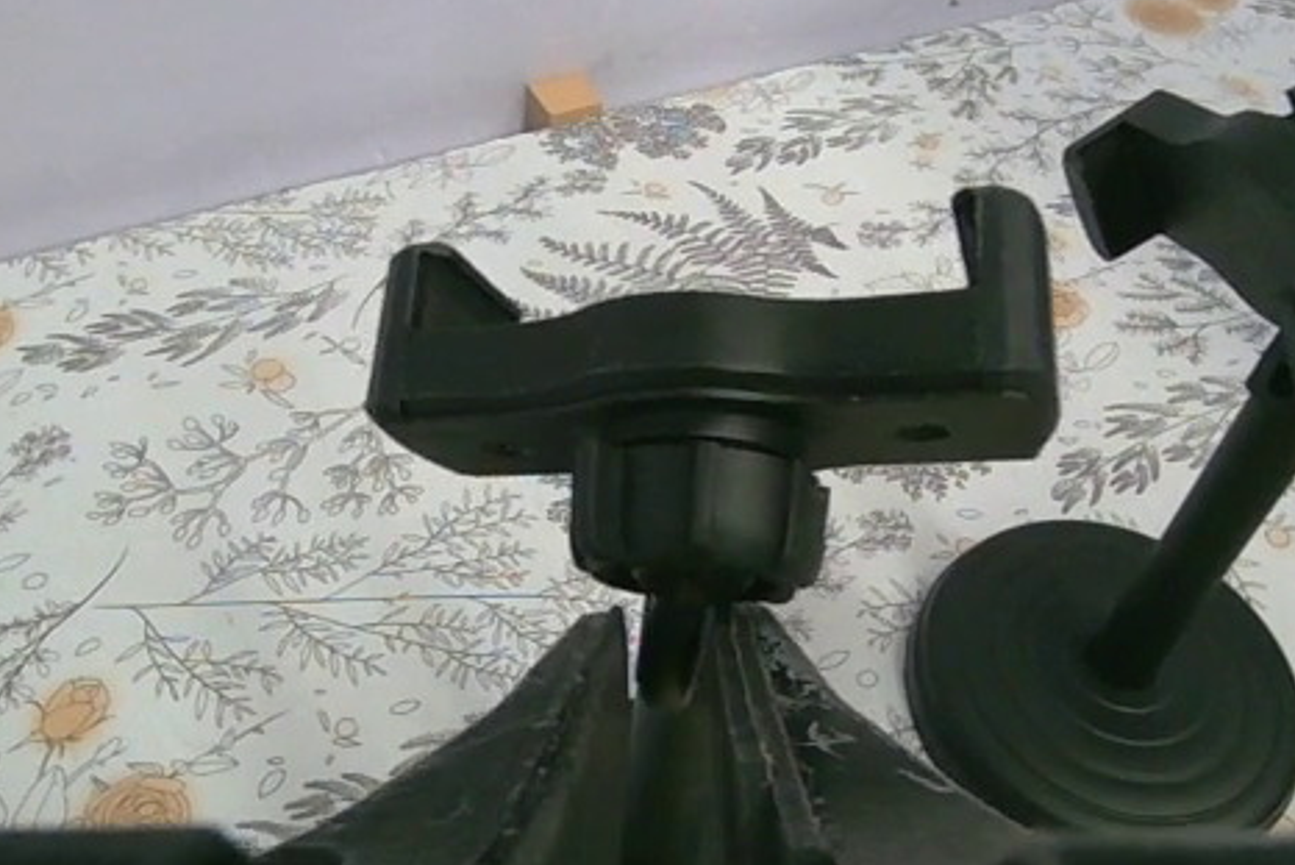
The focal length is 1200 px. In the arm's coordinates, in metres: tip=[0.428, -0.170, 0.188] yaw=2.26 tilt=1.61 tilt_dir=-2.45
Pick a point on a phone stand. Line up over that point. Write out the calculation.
Phone stand: at (712, 371)
Where the gripper would land: (660, 658)
Error right in the image: about 0.005 m
Error up in the image: about 0.018 m
Image right, in the arm's axes = (cos(yaw), sin(yaw)) = (cos(2.26), sin(2.26)) = (-0.636, 0.772)
Image up, in the arm's axes = (-sin(yaw), cos(yaw)) = (-0.772, -0.636)
Move = error right * image right + error up * image up = 0.005 * (-0.636, 0.772) + 0.018 * (-0.772, -0.636) = (-0.017, -0.008) m
New position = tip + move = (0.428, -0.170) + (-0.017, -0.008) = (0.411, -0.178) m
Length of the move = sqrt((-0.017)^2 + (-0.008)^2) = 0.019 m
Lined up before moving (within 0.02 m)? 0.019 < 0.02, so yes
